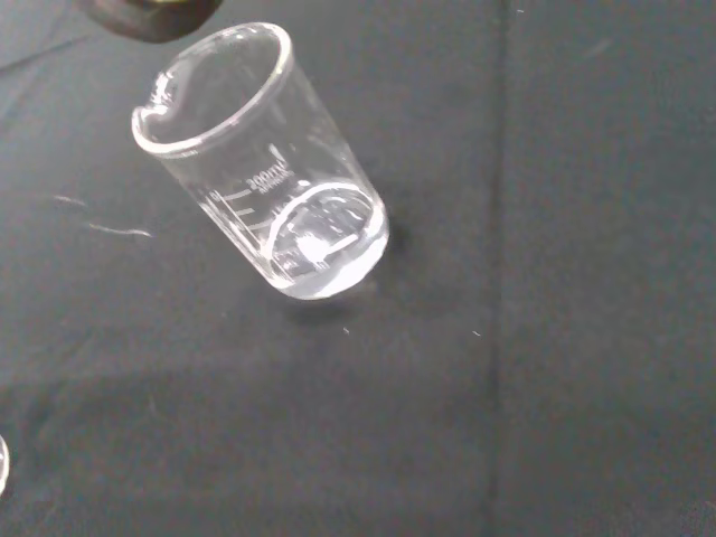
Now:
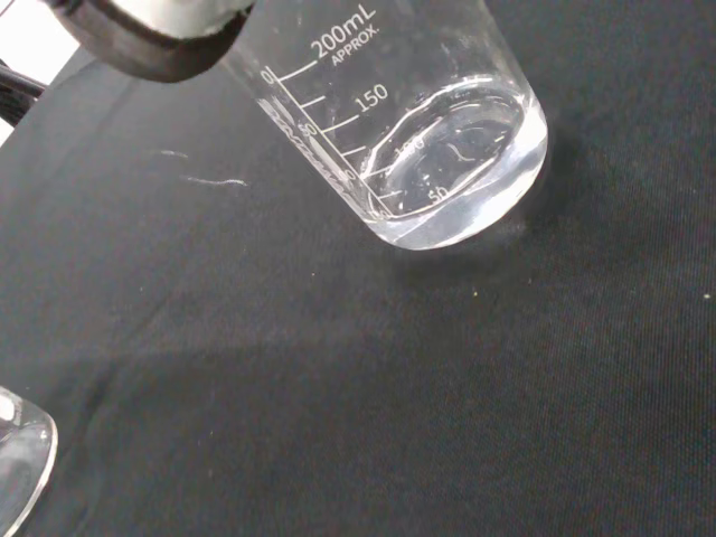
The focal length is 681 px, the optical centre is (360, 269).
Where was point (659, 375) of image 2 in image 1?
[453, 379]
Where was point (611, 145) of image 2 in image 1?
[427, 233]
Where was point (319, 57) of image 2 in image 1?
[251, 188]
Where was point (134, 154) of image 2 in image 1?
[24, 195]
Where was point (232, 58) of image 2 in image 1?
[189, 183]
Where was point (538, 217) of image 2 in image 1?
[384, 279]
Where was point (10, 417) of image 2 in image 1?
out of view
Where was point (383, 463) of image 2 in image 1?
[292, 444]
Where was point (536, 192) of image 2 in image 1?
[383, 262]
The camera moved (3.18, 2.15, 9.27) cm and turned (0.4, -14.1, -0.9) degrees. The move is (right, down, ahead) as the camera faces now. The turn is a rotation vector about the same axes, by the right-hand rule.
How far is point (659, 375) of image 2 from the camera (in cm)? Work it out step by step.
Match in image 1: (453, 379)
Lens distortion: small
With the camera's turn undone = (453, 379) rotated by (-0.4, 14.1, 0.9) degrees = (632, 394)
Shift in x = 632 - 659 = -27 px
Pixels from centre = 632 - 360 = 272 px
Depth = (focal length * move right - pixels from centre * move ahead) / shift = (681 * 3.18 - 272 * 9.27) / (-27) = (2165.58 - 2521.44) / (-27) = -355.86 / (-27) = 13.2 cm
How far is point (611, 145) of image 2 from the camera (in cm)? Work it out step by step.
Match in image 1: (427, 233)
Lens distortion: small
With the camera's turn undone = (427, 233) rotated by (-0.4, 14.1, 0.9) degrees = (605, 238)
Shift in y = 238 - 145 = 93 px
Pixels from centre = 238 - 269 = -31 px
Depth = (focal length * move down - pixels from centre * move ahead) / shift = (681 * 2.15 - (-31) * 9.27) / 93 = (1464.15 - (-287.37)) / 93 = 1751.52 / 93 = 18.8 cm
